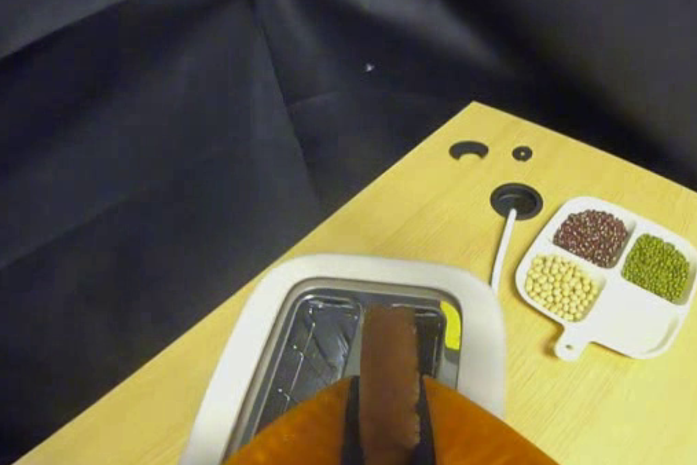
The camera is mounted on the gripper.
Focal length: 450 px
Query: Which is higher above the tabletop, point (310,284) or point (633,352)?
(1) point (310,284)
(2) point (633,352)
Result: (1)
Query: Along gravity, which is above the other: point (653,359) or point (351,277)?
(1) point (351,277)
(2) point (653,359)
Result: (1)
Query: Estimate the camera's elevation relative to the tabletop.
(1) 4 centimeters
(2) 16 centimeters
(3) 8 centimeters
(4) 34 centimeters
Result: (4)
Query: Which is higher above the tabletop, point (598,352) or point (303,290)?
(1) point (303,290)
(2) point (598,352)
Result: (1)
